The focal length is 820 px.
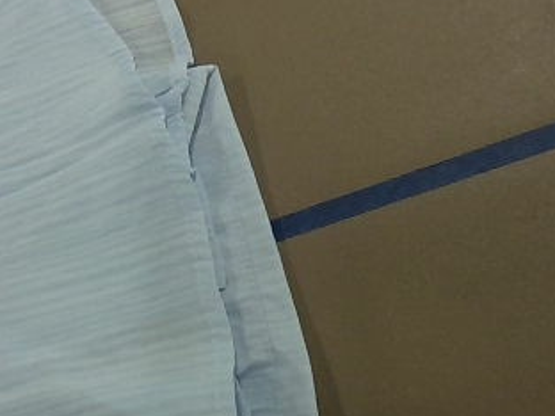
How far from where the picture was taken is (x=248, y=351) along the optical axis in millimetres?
306

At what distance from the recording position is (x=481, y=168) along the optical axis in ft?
1.006

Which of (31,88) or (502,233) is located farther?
(31,88)

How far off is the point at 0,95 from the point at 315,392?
0.722ft

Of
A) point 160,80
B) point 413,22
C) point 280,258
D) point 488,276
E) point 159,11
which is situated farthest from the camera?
point 159,11

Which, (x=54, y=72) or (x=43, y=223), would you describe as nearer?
(x=43, y=223)

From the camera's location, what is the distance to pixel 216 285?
0.319 metres

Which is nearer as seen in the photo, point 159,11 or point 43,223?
point 43,223

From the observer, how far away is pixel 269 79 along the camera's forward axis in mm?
354

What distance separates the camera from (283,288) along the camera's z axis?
0.311 metres

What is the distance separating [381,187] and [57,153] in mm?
153

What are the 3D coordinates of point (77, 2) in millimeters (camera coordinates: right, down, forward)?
(-99, -102, 410)

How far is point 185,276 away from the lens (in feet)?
1.068

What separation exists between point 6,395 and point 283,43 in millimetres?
187

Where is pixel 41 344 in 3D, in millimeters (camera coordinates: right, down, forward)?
(-96, 55, 334)

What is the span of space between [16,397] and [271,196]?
0.130 m

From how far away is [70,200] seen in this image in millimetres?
361

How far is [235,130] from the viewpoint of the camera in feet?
1.138

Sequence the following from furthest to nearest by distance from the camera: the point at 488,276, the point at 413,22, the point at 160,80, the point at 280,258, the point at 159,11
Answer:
1. the point at 159,11
2. the point at 160,80
3. the point at 413,22
4. the point at 280,258
5. the point at 488,276

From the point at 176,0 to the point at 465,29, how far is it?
13.8 centimetres

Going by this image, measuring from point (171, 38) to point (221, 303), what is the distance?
0.444ft

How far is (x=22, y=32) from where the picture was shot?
1.364ft

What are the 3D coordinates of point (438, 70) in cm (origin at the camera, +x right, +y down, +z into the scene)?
(6.4, -5.5, 32.8)
